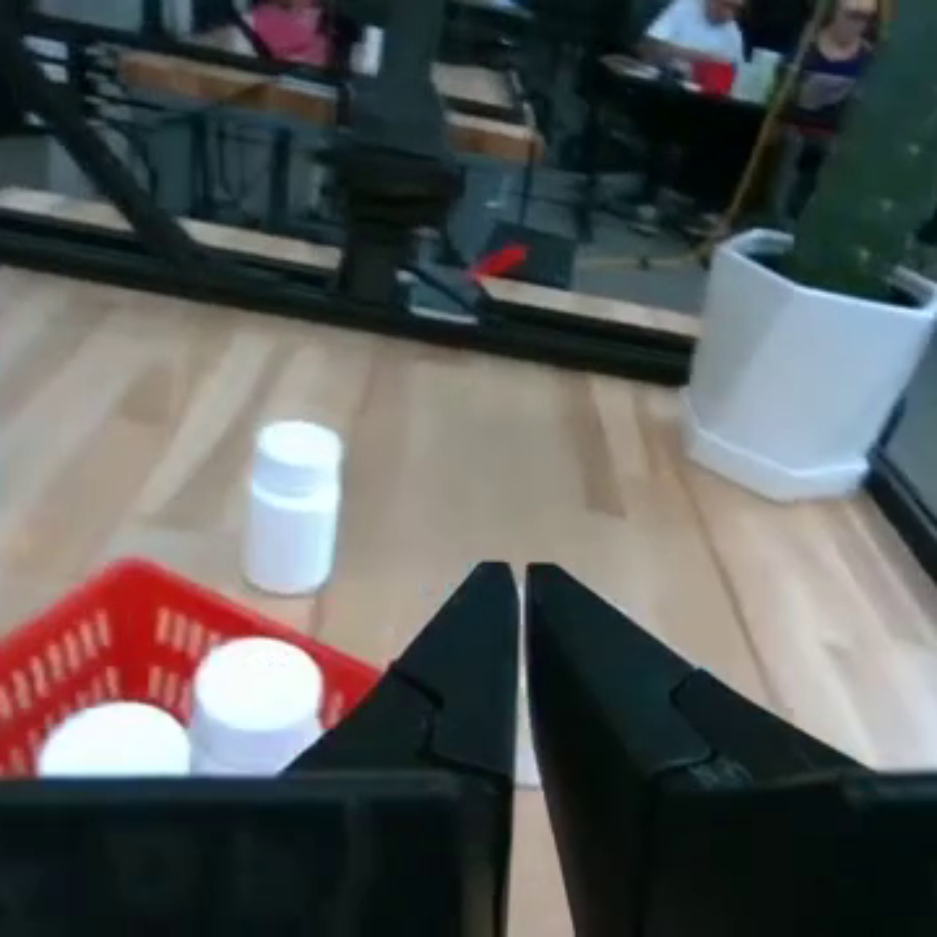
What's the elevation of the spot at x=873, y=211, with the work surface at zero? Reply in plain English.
It's 18.1 centimeters up.
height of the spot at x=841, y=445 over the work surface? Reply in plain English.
It's 4.3 centimeters up.
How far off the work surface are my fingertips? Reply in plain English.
The drop is 19.2 centimeters.
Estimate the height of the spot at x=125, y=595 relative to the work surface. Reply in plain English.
Its height is 4.9 centimeters.
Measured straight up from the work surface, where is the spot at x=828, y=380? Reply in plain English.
It's 8.8 centimeters up.
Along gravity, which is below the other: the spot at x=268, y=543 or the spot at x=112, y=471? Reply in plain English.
The spot at x=112, y=471 is lower.
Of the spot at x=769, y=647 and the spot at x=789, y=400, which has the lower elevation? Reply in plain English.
It's the spot at x=769, y=647.
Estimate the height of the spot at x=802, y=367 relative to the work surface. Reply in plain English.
Its height is 9.2 centimeters.
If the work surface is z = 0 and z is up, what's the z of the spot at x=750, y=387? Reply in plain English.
It's 6.7 centimeters up.
